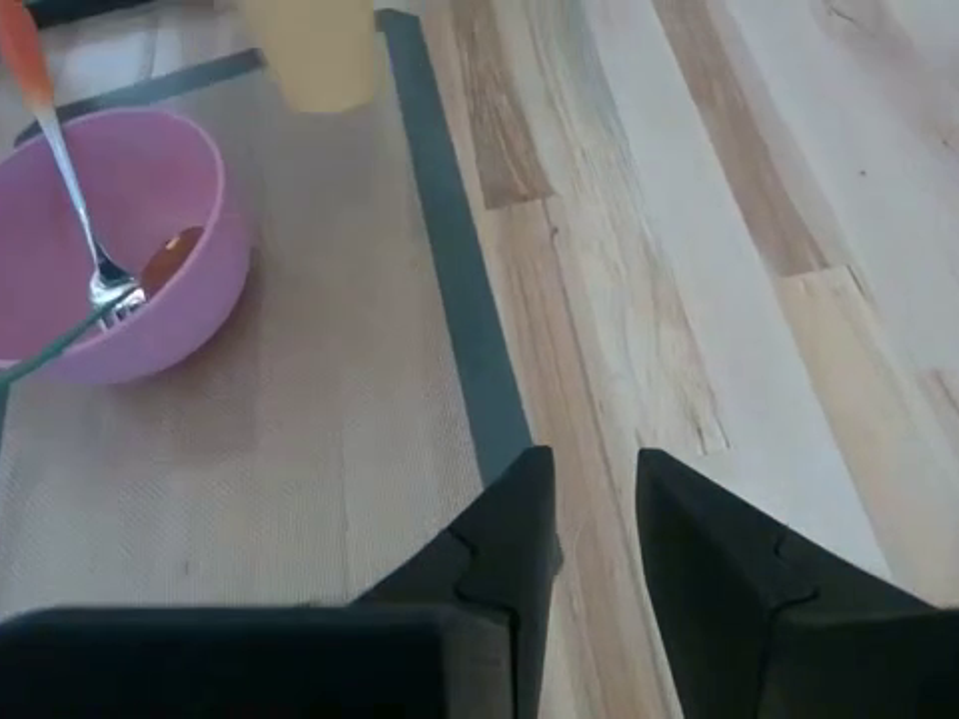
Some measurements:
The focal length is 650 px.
**Question:** distance camera the bowl seen at column 6, row 270
[A] 16 centimetres [B] 32 centimetres [C] 8 centimetres
**Answer:** [B]

**Question:** Tell me whether the bowl seen at column 6, row 270 is left or right of the end effector.
[A] left [B] right
**Answer:** [A]

